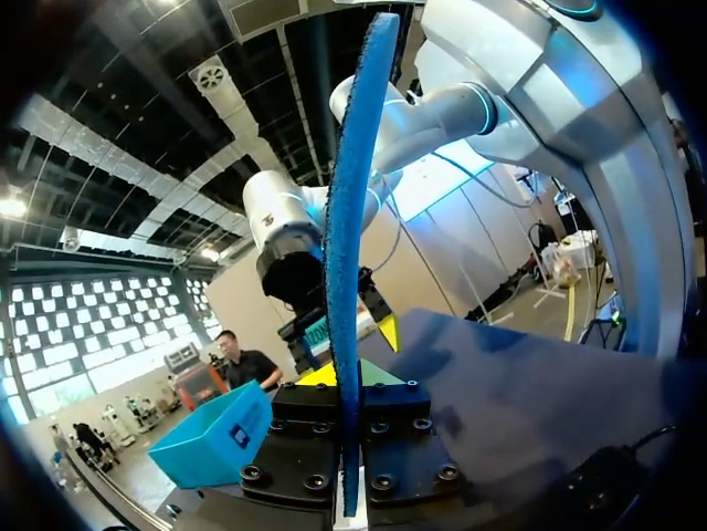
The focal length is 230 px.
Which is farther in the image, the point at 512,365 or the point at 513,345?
the point at 513,345

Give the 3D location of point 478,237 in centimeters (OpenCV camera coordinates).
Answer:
(131.6, -35.0, 215.0)

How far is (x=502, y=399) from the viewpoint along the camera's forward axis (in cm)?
24.2

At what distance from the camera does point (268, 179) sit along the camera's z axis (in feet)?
1.201

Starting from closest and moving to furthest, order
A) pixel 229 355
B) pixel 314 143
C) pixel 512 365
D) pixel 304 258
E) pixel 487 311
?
pixel 304 258, pixel 512 365, pixel 229 355, pixel 487 311, pixel 314 143

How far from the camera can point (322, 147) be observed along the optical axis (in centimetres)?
572.5

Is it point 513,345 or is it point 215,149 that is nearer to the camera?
point 513,345

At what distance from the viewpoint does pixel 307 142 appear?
534.7cm

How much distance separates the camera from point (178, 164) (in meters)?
3.828

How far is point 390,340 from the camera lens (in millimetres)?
221

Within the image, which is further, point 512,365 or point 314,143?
point 314,143

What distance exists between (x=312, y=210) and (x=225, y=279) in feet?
8.091

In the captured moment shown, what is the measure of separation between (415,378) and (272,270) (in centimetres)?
39.4

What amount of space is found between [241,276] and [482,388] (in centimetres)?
254.5

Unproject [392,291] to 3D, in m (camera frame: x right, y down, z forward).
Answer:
(0.381, 0.190, 2.148)

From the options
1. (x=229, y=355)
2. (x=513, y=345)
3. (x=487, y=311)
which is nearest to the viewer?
(x=513, y=345)

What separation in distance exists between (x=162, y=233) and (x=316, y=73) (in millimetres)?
5881

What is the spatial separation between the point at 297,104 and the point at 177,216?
441.7 centimetres

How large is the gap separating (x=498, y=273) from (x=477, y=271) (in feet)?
0.941

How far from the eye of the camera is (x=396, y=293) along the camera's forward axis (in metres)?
2.146

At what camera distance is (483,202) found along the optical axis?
213.2 centimetres

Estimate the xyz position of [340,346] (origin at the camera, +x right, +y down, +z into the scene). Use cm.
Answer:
(-0.3, 2.3, 6.7)

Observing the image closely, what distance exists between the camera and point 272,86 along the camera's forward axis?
3320 millimetres
